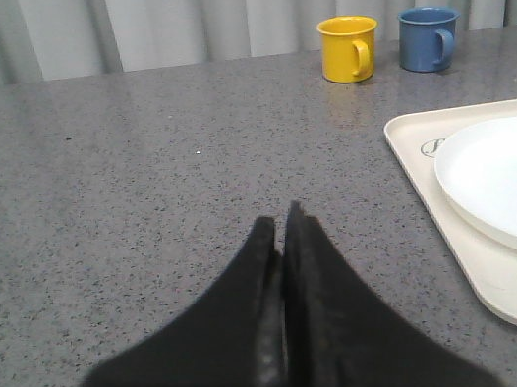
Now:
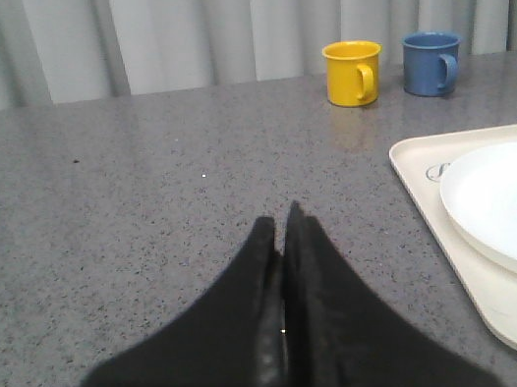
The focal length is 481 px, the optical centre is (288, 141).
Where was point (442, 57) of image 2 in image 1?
[439, 32]
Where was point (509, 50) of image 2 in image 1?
[506, 25]
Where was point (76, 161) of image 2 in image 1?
[68, 138]
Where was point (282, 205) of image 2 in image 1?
[277, 181]
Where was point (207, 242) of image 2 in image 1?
[202, 217]
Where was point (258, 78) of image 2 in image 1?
[253, 54]
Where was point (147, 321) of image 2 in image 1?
[143, 296]
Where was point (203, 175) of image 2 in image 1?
[197, 151]
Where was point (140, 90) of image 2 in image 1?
[132, 67]
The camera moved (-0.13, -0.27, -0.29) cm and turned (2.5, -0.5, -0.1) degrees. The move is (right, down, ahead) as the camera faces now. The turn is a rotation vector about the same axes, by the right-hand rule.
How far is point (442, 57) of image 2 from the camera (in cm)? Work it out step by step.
Same point in image 1: (439, 32)
Lens distortion: small
Without the rotation = (439, 32) rotated by (-2.5, 0.5, 0.1) degrees = (442, 54)
Disparity in y = 54 − 57 = -3 px, too small to triangulate
Depth by eye ≈ 60.4 cm
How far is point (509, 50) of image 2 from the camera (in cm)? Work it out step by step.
Same point in image 1: (506, 25)
Lens distortion: small
Without the rotation = (506, 25) rotated by (-2.5, 0.5, 0.1) degrees = (509, 47)
Disparity in y = 47 − 50 = -3 px, too small to triangulate
Depth by eye ≈ 77.5 cm
